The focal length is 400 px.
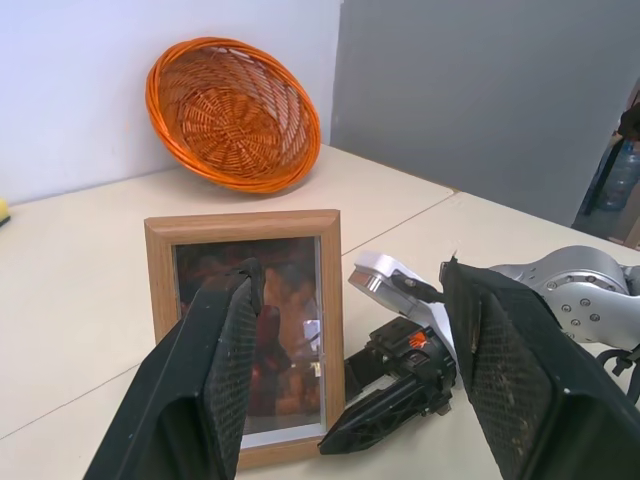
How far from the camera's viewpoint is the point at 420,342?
26.1 centimetres

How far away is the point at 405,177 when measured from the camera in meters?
0.754

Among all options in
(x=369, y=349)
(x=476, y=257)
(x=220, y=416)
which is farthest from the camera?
(x=476, y=257)

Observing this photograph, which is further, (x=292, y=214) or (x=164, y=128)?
(x=164, y=128)

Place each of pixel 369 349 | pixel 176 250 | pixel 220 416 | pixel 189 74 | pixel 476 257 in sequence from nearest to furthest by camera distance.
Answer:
1. pixel 220 416
2. pixel 176 250
3. pixel 369 349
4. pixel 476 257
5. pixel 189 74

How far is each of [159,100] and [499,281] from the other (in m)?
0.624

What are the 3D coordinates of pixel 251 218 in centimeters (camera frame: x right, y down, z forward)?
(-3.9, -1.4, 22.7)

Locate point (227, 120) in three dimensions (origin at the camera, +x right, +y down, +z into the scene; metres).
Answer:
(-0.163, -0.218, 0.703)

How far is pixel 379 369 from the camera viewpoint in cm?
27.8

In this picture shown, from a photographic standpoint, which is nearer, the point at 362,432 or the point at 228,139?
the point at 362,432

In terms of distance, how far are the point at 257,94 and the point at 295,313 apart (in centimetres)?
59.6

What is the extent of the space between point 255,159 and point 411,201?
282mm

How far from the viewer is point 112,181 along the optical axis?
643 millimetres

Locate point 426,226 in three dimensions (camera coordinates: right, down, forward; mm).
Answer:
(158, -24, 584)

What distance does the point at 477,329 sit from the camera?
0.266ft

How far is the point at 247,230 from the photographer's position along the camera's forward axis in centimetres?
22.5

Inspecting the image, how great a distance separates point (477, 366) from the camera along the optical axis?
84 mm

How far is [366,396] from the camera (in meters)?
0.258

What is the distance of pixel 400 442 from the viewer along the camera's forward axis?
283mm

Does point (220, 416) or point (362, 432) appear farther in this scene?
point (362, 432)

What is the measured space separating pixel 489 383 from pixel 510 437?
11 mm

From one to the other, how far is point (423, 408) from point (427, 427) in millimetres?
54

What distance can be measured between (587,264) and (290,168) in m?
0.503
